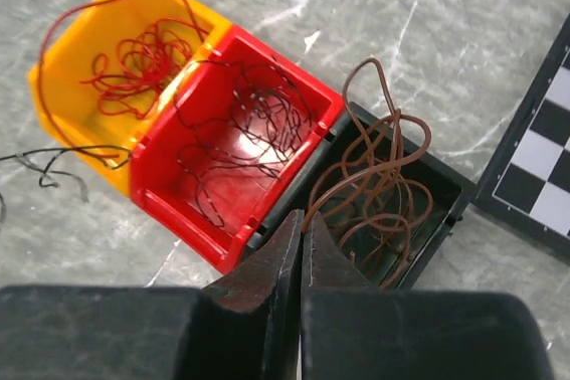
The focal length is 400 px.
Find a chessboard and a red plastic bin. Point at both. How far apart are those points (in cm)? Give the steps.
Chessboard: at (555, 181), depth ≈ 35.2 cm
Red plastic bin: at (244, 194), depth ≈ 38.4 cm
Difference in the image plane ≈ 28.4 cm
Depth difference = 38.4 − 35.2 = 3.2 cm
Total distance = √(difference in the image plane² + depth difference²) = √(28.4² + 3.2²) = 28.6 cm
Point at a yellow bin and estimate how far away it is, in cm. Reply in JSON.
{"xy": [97, 30], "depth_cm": 35.6}
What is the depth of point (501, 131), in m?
0.384
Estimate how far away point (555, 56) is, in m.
0.373
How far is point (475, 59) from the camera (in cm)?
39.8
